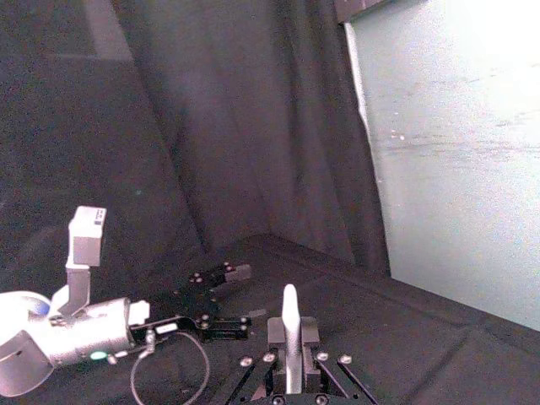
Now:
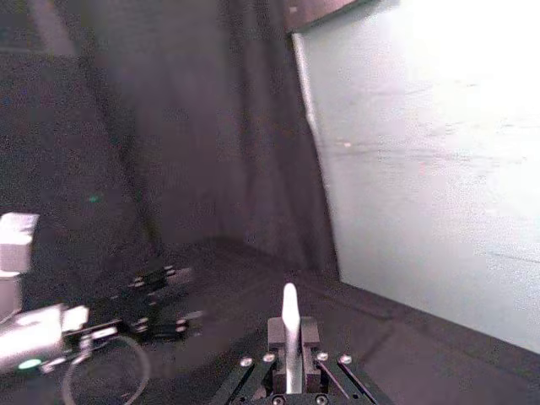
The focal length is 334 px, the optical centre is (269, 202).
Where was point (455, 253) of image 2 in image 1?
[527, 255]
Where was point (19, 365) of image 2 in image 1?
[91, 356]
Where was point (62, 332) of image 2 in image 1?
[129, 326]
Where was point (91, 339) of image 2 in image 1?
[155, 334]
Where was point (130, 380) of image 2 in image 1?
[191, 377]
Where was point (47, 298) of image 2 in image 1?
[106, 291]
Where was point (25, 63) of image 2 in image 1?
[85, 64]
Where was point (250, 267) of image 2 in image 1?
[301, 265]
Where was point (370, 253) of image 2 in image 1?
[426, 253]
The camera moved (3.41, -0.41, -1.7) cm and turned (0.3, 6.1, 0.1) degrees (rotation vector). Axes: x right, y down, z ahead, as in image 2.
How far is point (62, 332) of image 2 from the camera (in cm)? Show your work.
Same point in image 1: (129, 326)
Lens distortion: small
Without the rotation = (129, 326) rotated by (-0.3, -6.1, -0.1) degrees = (85, 335)
Shift in x = 85 - 62 = 23 px
Pixels from centre = 85 - 269 = -184 px
Depth = (focal length · move right - pixels from centre · move ahead) / shift = (334 · 3.41 - (-184) · (-1.7)) / 23 = (1138.94 - 312.8) / 23 = 826.14 / 23 = 35.9 cm
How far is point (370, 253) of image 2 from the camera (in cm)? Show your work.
Same point in image 1: (426, 253)
Lens distortion: small
Without the rotation = (426, 253) rotated by (-0.3, -6.1, -0.1) degrees = (385, 252)
Shift in x = 385 - 370 = 15 px
Pixels from centre = 385 - 269 = 116 px
Depth = (focal length · move right - pixels from centre · move ahead) / shift = (334 · 3.41 - 116 · (-1.7)) / 15 = (1138.94 - (-197.2)) / 15 = 1336.14 / 15 = 89.1 cm
